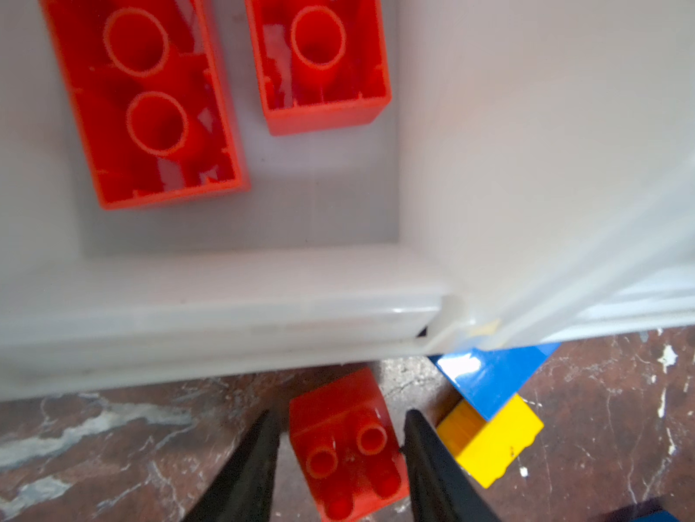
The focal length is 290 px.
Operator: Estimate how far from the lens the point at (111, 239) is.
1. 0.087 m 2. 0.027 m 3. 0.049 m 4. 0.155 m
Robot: 1
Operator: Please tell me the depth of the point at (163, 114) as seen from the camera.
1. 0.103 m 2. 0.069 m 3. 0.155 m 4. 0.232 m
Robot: 2
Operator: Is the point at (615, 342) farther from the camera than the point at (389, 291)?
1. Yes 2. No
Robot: 1
